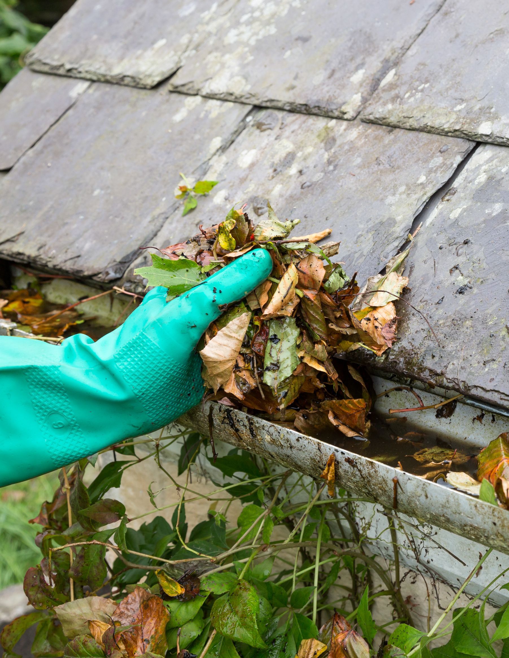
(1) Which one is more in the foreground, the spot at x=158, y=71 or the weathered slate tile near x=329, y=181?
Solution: The weathered slate tile near x=329, y=181
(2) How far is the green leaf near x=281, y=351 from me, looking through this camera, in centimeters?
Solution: Approx. 76.5 centimeters
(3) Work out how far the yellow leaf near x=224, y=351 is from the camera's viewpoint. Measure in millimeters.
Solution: Approx. 759 millimeters
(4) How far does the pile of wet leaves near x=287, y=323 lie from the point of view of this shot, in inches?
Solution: Approx. 30.3 inches
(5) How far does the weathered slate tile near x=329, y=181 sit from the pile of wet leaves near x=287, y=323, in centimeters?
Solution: Approx. 22.1 centimeters
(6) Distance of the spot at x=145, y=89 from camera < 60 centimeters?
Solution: Nope
